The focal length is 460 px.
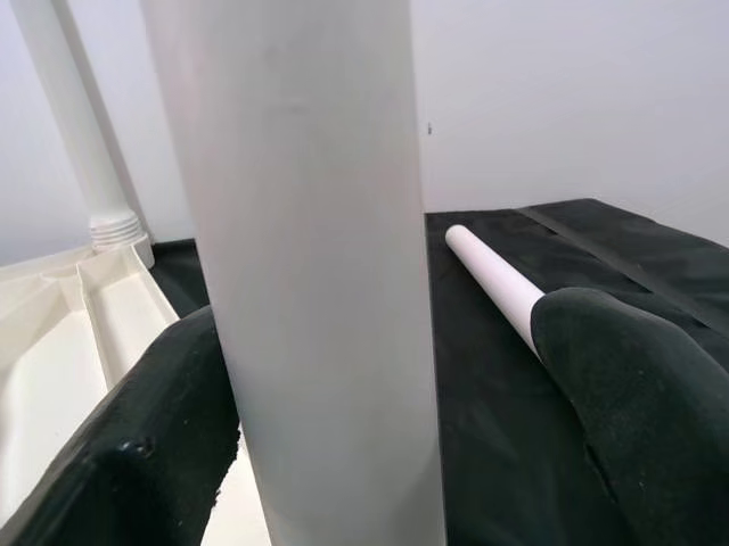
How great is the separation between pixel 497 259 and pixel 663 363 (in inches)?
12.57

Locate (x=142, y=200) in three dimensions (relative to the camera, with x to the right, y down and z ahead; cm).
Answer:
(-24.8, -7.5, 51.8)

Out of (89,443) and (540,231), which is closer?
(89,443)

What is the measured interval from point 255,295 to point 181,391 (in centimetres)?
1.7

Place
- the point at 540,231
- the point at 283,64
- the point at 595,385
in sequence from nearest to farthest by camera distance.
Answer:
the point at 283,64 → the point at 595,385 → the point at 540,231

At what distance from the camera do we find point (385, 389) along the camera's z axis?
7.4 centimetres

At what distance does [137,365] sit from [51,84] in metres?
0.526

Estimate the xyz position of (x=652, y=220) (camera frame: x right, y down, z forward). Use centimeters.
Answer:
(34.3, -5.6, 54.7)

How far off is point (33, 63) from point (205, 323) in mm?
541

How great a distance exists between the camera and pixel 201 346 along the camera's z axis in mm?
73

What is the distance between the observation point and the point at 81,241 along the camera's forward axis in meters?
0.523

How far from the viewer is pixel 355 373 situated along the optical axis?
7.0 cm

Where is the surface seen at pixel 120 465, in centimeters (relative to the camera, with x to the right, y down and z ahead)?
(-3.0, 2.5, 5.7)

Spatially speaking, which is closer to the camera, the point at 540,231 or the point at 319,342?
the point at 319,342

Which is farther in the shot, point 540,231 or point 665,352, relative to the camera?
point 540,231

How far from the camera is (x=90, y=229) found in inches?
20.14

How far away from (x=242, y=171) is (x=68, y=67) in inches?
20.95

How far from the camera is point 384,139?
0.064 meters

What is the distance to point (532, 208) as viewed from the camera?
551 mm

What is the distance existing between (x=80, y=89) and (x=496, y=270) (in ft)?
1.494

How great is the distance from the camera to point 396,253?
7.0cm

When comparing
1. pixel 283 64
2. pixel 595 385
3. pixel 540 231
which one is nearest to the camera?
pixel 283 64

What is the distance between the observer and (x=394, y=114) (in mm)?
65
